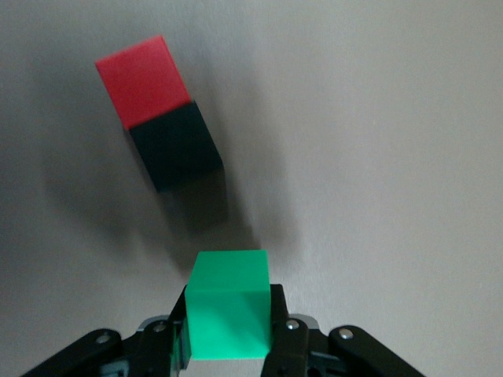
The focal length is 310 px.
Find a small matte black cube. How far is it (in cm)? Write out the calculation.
Position in the image: (177, 147)
Opposite edges: (161, 115), (191, 181)
Span in pixels = sqrt((191 - 161)^2 + (181 - 115)^2) = 72 px
True span ≈ 3.4 cm
Depth = focal length * true span / span in pixels = 310 * 3.4 / 72 = 14.6 cm
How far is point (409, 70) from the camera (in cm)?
18.8
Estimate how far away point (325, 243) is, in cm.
18.8
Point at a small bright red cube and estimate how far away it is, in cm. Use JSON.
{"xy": [144, 81], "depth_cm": 13.6}
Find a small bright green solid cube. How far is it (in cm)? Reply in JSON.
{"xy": [229, 301], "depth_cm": 12.4}
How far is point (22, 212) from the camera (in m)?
0.17
